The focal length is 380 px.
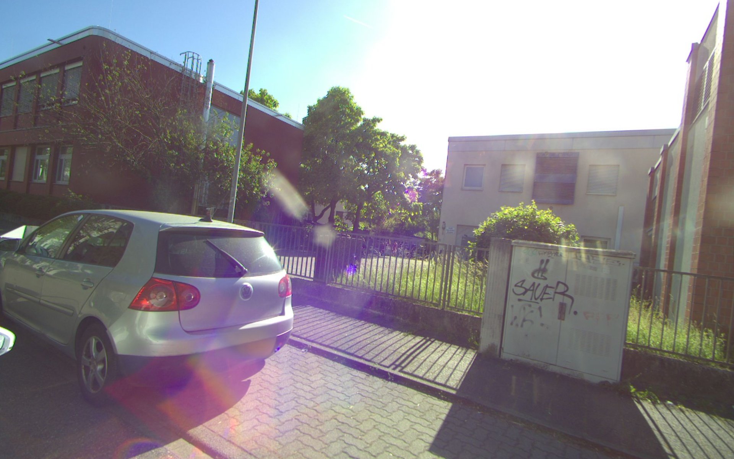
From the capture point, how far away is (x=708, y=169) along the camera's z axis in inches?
235

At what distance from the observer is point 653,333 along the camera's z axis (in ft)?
16.1

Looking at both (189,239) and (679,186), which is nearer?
(189,239)

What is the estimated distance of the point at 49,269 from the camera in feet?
11.1

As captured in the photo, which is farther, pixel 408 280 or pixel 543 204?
pixel 543 204

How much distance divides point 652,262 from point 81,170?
71.9ft

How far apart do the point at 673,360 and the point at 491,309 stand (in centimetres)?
222

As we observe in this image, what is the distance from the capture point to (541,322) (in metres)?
4.89

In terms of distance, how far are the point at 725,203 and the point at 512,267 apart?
11.5 ft

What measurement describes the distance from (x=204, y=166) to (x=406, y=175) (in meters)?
17.5

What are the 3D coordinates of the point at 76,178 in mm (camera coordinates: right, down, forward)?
(-12986, -2601, 16770)

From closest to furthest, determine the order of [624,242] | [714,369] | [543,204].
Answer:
[714,369], [624,242], [543,204]

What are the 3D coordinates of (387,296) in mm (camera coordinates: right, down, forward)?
(344, 1031, 7092)

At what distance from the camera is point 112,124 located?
1602cm

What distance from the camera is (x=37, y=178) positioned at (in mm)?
19914

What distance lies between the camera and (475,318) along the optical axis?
598 centimetres

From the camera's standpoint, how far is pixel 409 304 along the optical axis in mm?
6587

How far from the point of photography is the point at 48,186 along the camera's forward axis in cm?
1864

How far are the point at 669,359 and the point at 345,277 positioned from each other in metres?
5.36

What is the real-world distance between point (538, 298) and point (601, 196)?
17.8 m

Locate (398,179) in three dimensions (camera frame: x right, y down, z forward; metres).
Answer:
(2.47, -4.72, 30.71)

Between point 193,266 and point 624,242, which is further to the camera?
point 624,242

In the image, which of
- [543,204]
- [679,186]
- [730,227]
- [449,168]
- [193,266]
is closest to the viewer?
[193,266]
